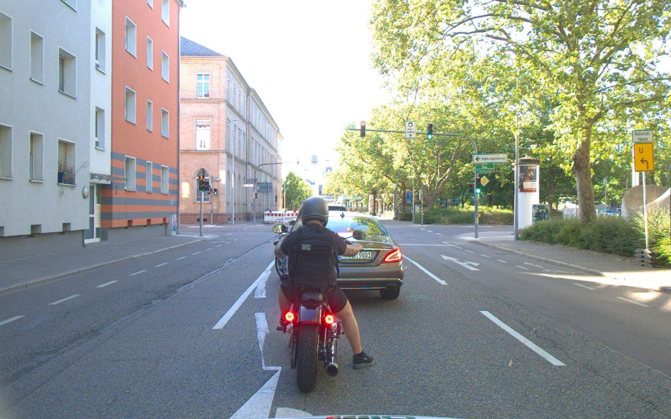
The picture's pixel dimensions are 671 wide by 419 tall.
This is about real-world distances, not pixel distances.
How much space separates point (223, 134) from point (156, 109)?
69.0 feet

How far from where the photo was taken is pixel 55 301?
9.59 m

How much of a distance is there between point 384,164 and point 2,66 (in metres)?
56.9

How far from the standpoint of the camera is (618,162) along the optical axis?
21578mm

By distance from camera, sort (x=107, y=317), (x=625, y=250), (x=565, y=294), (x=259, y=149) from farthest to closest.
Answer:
(x=259, y=149) > (x=625, y=250) > (x=565, y=294) > (x=107, y=317)

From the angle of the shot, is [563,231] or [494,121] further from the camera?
[494,121]

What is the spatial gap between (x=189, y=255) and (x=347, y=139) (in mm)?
57468

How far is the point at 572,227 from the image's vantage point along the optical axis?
69.0ft

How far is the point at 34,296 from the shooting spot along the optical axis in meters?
10.2

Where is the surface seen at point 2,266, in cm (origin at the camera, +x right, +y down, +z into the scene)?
(-832, 141, 1388)

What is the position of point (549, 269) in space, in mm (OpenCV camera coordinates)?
(5584, 1616, 15073)

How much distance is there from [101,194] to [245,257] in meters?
7.67

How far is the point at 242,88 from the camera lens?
5699cm

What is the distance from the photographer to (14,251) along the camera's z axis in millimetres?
15369

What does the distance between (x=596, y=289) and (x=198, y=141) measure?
137ft

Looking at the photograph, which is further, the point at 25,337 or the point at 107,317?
the point at 107,317

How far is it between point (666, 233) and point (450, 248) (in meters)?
8.50

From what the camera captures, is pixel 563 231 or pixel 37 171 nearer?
pixel 37 171

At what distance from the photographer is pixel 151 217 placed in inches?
1038

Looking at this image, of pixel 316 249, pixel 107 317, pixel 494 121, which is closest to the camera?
pixel 316 249

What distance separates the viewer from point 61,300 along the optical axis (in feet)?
31.6

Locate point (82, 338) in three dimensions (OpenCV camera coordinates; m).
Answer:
(-3.17, 1.55, 6.93)

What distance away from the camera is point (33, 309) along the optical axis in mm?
8933
